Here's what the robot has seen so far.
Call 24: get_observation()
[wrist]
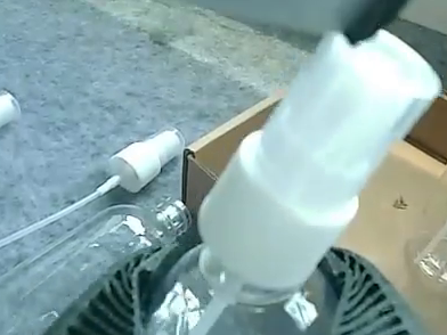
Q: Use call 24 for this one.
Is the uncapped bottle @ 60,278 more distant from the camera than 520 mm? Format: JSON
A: {"value": false}
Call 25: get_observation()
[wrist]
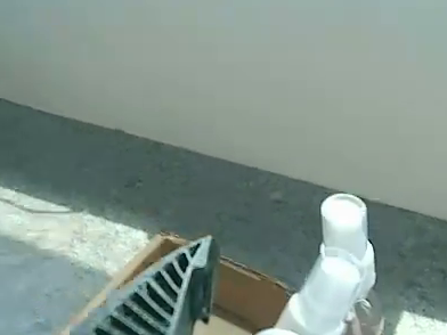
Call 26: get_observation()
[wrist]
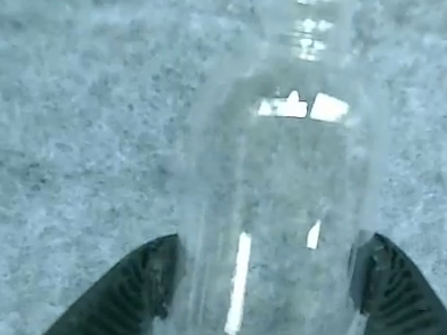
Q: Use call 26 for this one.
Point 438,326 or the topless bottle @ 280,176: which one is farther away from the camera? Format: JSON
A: {"value": "topless bottle @ 280,176"}
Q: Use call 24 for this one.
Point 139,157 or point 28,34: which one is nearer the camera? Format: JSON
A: {"value": "point 139,157"}
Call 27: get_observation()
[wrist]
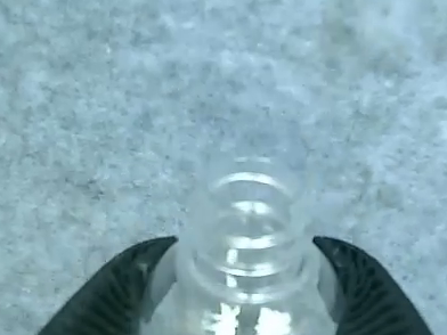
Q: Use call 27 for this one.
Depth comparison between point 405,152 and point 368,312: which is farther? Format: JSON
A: {"value": "point 405,152"}
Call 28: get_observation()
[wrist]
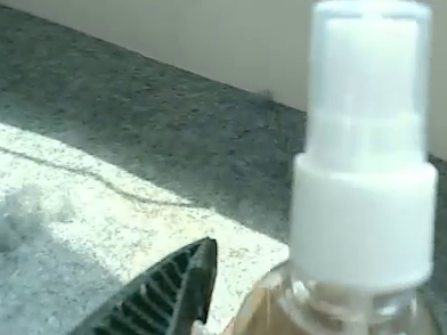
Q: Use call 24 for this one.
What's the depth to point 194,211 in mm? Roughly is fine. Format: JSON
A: {"value_mm": 266}
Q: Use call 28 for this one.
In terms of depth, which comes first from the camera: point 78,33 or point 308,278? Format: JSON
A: {"value": "point 308,278"}
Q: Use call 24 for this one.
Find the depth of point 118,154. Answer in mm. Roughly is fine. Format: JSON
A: {"value_mm": 274}
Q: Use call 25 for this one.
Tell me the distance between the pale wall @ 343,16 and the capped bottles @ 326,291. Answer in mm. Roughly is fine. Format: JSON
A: {"value_mm": 245}
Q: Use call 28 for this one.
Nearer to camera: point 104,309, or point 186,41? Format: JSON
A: {"value": "point 104,309"}
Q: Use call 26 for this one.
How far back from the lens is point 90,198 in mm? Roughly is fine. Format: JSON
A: {"value_mm": 125}
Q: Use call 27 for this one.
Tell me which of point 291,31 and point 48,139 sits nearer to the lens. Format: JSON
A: {"value": "point 291,31"}
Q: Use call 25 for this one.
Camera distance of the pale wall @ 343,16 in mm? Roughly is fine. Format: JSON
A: {"value_mm": 363}
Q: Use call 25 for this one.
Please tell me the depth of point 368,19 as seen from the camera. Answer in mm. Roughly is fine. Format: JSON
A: {"value_mm": 358}
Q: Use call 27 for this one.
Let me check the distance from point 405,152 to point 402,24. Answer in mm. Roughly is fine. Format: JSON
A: {"value_mm": 33}
